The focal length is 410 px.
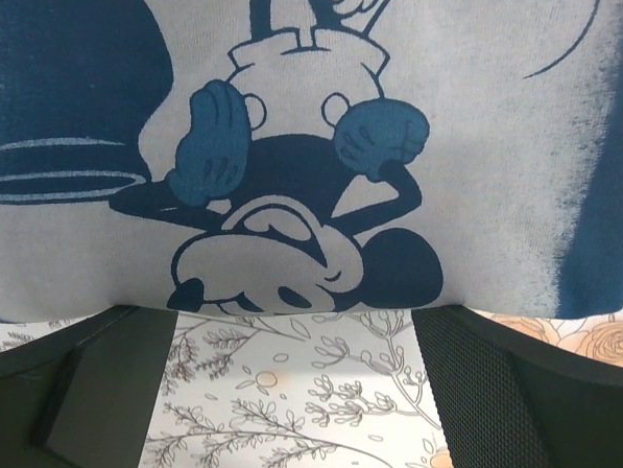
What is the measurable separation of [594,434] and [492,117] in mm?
72

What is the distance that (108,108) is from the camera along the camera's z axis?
3.86 inches

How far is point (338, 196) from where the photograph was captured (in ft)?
0.344

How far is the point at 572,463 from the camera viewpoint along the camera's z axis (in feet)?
0.215

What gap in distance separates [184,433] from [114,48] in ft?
0.543

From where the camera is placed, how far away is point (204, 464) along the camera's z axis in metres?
0.195

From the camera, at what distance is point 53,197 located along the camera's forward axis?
104mm

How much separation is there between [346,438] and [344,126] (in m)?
0.146

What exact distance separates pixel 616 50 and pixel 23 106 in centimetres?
14.2

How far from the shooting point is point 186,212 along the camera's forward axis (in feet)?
0.346

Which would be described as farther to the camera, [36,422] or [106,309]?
[106,309]

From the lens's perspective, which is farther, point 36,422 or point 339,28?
point 339,28

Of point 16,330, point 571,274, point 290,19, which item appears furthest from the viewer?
point 16,330

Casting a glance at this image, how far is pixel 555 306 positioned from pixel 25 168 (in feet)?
0.495

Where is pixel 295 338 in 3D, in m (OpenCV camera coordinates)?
(-0.006, 0.042, 0.162)

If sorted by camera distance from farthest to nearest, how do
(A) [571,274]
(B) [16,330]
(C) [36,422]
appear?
(B) [16,330], (A) [571,274], (C) [36,422]

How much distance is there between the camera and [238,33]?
0.094 m

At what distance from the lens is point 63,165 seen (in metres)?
0.101

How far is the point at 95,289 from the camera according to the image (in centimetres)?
11.3

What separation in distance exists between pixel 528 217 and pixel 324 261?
56 millimetres

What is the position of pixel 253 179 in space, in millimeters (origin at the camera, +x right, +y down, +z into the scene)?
(-15, -14, 103)

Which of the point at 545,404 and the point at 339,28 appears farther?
the point at 339,28

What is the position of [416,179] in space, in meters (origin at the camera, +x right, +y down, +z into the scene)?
(0.027, -0.014, 0.105)
